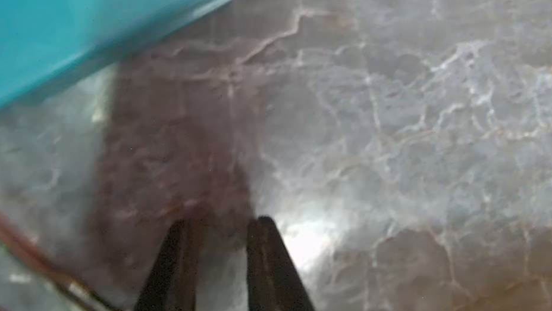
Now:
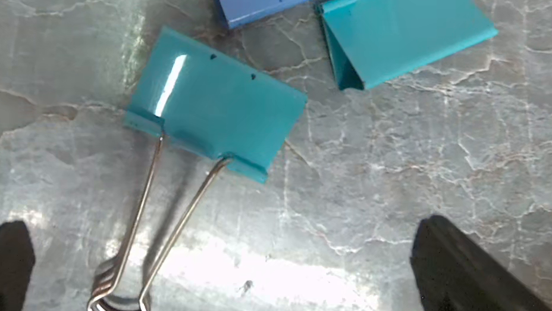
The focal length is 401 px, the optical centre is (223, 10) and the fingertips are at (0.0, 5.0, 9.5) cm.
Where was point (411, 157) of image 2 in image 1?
[181, 189]
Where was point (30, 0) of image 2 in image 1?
out of view
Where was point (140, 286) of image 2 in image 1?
out of view
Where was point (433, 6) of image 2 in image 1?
out of view
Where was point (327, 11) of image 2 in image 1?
out of view
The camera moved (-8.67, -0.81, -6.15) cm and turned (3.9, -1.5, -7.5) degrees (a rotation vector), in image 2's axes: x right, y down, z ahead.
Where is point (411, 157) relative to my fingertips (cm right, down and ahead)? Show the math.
In image 1: (181, 189)
Lens distortion: small
With the camera's turn undone = (181, 189) rotated by (-3.9, 1.5, 7.5) degrees = (165, 215)
Parallax in x = 165 - 411 = -246 px
Pixels from centre = 165 - 223 = -58 px
Depth = (focal length * move right - pixels from centre * move ahead) / parallax = (401 * (-8.67) - (-58) * (-6.15)) / (-246) = (-3476.67 - 356.7) / (-246) = -3833.37 / (-246) = 15.6 cm
Right of the camera ~ 7.3 cm
Down from the camera ~ 5.4 cm
Offset = (right, down, depth) - fingertips = (7.3, 5.4, 15.6) - (0.0, 5.0, 9.5) = (7.3, 0.4, 6.1) cm
Between the fingers? no
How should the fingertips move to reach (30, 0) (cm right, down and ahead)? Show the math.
In image 1: out of view, so can't triangulate
Depth ~ 13.8 cm
Right of the camera = (x - centre x) * depth / focal length = (30 - 223) * 13.8 / 401 = -6.6 cm
Down from the camera = (y - centre y) * depth / focal length = (0 - 10) * 13.8 / 401 = -0.3 cm
Offset = (right, down, depth) - fingertips = (-6.6, -0.3, 13.8) - (0.0, 5.0, 9.5) = (-6.6, -5.3, 4.3) cm
Between the fingers? no
